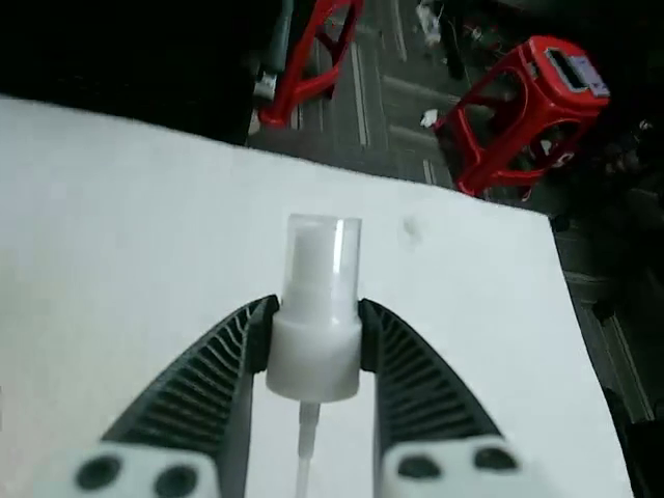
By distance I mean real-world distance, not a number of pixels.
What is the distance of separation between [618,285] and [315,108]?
1.175 m

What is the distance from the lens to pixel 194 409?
0.295 feet

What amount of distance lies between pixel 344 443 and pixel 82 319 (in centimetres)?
20.5

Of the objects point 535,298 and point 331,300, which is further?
point 535,298

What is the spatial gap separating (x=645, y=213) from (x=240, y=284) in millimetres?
1921

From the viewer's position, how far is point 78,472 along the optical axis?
0.238 ft

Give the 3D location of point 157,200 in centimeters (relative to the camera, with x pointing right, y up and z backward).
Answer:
(-15.1, 3.9, -37.6)

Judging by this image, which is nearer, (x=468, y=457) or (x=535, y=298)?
(x=468, y=457)

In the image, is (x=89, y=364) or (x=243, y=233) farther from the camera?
(x=243, y=233)

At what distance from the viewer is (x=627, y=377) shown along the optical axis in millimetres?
1431

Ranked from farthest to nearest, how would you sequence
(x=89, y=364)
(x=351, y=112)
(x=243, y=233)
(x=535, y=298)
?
(x=351, y=112) > (x=535, y=298) > (x=243, y=233) > (x=89, y=364)

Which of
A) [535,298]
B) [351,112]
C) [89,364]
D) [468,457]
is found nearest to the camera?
[468,457]

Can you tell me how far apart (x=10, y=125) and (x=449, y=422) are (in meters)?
0.406

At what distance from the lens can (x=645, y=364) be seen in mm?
1482

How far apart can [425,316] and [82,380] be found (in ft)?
0.891

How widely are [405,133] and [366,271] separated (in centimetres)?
124.1

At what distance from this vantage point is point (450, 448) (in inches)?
3.10

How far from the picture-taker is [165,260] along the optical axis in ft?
1.168

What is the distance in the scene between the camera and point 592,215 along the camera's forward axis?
1.707 m

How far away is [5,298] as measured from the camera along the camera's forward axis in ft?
1.010

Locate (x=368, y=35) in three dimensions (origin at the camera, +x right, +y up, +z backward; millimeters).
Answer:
(84, 788, -1728)

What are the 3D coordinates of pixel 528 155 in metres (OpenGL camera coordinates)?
(0.675, 0.350, -1.734)

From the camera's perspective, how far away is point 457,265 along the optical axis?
1.524ft
